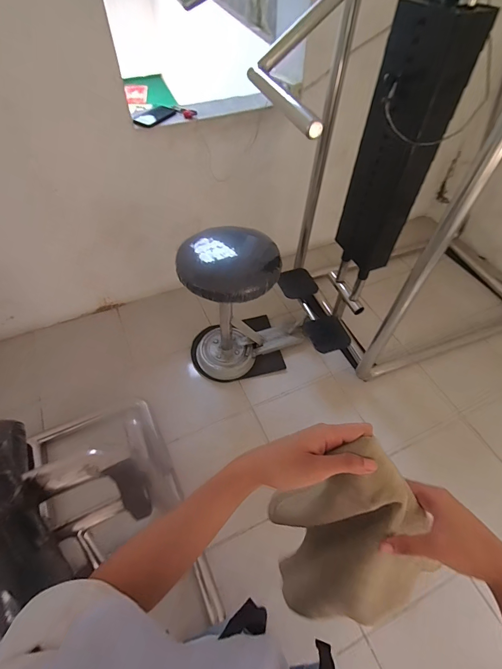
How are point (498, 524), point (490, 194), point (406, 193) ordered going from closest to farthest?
point (406, 193)
point (498, 524)
point (490, 194)

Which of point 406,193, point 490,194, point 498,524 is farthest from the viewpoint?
point 490,194

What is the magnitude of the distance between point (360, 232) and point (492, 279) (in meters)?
1.107

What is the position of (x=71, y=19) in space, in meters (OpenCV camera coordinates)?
(-0.488, -0.858, 0.937)

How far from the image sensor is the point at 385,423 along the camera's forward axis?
146.0cm

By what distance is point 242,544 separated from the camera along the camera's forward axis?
117.9 cm

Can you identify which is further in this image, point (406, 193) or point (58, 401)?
point (58, 401)

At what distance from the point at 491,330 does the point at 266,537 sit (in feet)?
4.719

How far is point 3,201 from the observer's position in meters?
1.176

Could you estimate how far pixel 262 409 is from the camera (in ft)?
4.791

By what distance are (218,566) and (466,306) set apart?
5.442 ft

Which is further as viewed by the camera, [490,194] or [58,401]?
[490,194]

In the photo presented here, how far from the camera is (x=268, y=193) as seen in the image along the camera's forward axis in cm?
168.0

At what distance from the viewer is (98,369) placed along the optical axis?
1.539 m

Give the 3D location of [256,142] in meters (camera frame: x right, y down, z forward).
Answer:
(0.024, -0.803, 1.439)

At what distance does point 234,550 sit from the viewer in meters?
1.173

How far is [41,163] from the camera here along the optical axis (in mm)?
1165

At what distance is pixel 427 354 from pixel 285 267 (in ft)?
2.889

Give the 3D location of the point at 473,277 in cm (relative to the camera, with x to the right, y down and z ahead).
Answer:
(122.0, -31.2, 189.4)

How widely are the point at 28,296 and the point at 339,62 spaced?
151.9 centimetres

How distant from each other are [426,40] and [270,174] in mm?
863

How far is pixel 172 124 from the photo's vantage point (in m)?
1.288

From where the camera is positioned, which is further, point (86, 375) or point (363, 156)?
point (86, 375)
